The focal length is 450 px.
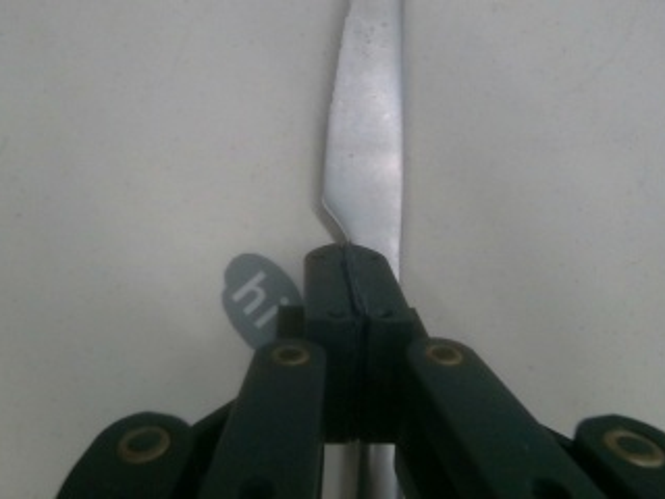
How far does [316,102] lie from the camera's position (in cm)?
12.2

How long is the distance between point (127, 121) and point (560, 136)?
0.389 ft

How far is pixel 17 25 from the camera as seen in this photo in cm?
11.3

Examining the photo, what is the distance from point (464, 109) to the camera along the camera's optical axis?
12.8cm

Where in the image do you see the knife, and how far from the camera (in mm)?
[370, 125], 123 mm

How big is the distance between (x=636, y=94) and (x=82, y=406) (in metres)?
0.173

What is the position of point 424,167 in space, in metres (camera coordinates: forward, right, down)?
(0.124, 0.025, -0.022)

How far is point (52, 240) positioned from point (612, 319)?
14.8 centimetres

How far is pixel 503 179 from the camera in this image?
0.127 meters

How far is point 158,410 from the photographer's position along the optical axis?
10.7cm

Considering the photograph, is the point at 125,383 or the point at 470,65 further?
the point at 470,65

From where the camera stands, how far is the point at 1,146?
0.357 ft

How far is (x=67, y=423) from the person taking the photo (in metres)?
0.103

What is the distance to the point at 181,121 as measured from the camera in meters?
0.116

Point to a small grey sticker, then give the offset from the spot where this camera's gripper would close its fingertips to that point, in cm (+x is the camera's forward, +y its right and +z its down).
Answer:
(256, 298), offset (0.1, -2.0, 0.6)

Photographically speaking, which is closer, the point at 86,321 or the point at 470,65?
the point at 86,321

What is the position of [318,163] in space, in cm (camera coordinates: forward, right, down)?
(12.0, -0.4, -2.3)

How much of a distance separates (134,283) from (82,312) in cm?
1.4
